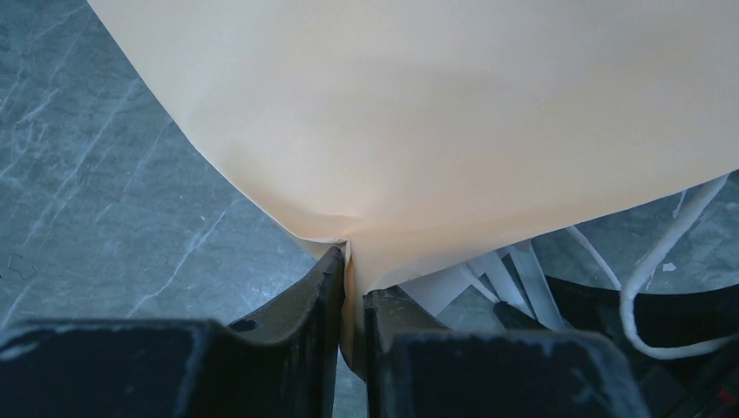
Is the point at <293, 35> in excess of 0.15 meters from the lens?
yes
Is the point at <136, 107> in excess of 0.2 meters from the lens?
yes
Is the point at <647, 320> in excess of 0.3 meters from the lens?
no
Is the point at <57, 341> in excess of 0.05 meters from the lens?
no
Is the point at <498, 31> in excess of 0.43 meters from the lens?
no
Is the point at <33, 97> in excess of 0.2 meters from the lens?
yes
